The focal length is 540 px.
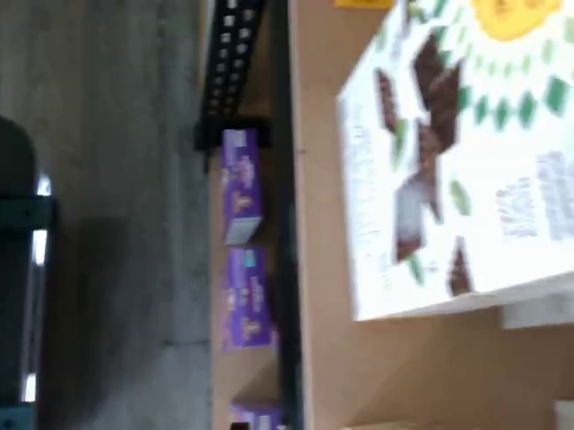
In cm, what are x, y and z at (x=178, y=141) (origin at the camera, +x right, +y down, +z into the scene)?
(-23.9, -17.1, 111.8)

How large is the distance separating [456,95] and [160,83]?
103.2 cm

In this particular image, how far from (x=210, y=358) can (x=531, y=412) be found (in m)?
0.770

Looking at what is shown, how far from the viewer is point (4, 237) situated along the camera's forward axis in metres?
0.661

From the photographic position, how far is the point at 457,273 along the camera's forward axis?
20.0 centimetres

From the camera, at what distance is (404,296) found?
9.66 inches

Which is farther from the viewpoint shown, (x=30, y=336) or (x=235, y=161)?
(x=235, y=161)

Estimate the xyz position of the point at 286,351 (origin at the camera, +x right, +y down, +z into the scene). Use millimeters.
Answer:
(-5, 81, 345)

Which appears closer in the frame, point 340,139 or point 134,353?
point 340,139

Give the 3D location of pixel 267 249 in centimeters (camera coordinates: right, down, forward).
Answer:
(-5.2, 4.7, 103.3)

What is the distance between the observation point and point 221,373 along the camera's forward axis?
94.5 centimetres

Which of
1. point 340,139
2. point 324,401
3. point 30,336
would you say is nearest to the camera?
point 324,401

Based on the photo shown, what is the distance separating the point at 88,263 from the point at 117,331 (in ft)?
0.455

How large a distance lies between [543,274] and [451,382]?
0.179 m

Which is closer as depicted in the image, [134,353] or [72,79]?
[134,353]

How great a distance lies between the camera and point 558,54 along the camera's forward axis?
0.149 metres

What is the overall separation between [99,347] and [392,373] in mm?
797

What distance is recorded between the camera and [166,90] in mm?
1141

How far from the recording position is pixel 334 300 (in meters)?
0.314

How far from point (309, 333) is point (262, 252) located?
0.492 meters

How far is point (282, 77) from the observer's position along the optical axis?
378mm

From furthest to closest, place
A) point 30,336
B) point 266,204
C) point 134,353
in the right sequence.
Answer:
1. point 266,204
2. point 134,353
3. point 30,336

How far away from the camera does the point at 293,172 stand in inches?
13.69
